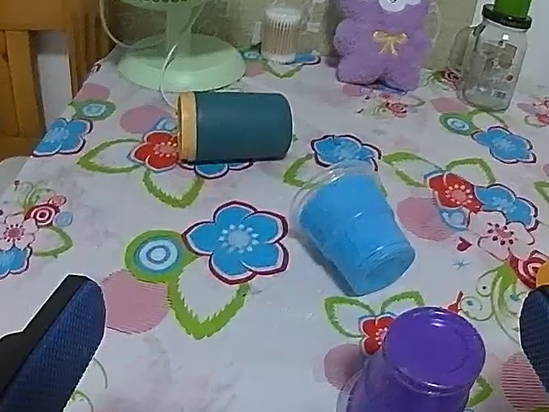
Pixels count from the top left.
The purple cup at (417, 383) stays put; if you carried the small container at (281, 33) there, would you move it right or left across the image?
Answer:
right
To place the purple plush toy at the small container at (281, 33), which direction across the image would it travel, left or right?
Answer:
left
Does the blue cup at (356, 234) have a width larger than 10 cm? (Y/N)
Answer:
N
